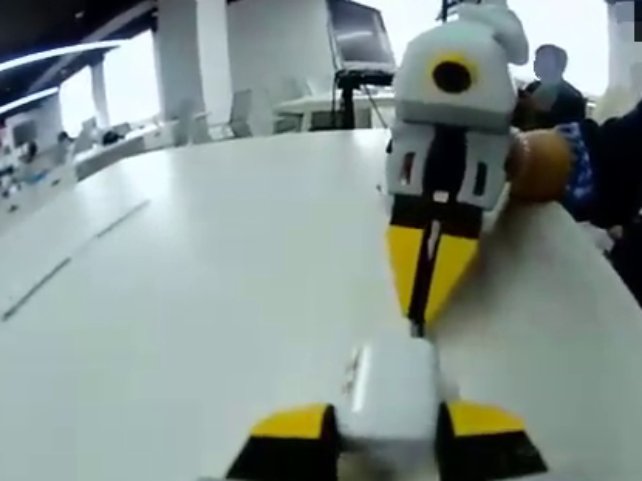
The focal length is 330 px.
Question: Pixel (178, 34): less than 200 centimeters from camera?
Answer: No

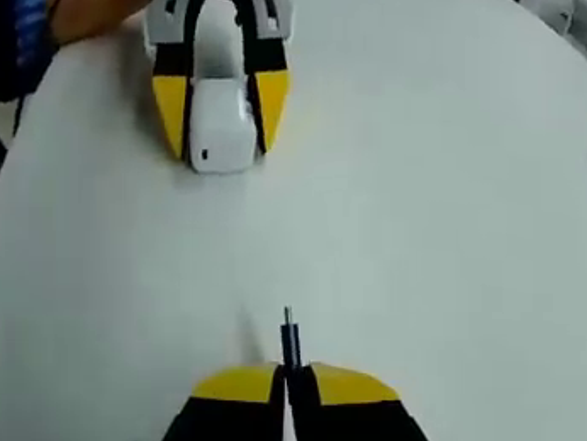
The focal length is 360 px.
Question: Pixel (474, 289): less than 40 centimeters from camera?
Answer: Yes

